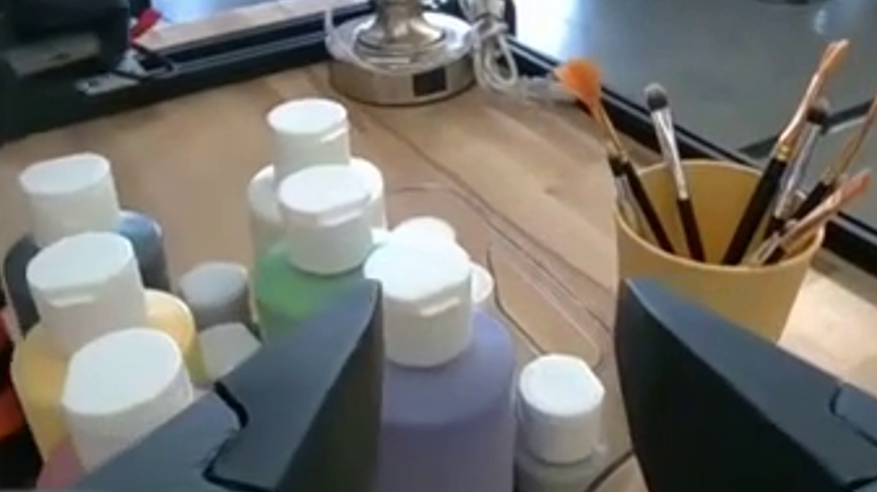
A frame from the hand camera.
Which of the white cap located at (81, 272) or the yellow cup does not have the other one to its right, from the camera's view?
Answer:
the yellow cup
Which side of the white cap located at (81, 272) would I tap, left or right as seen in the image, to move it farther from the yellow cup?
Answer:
right
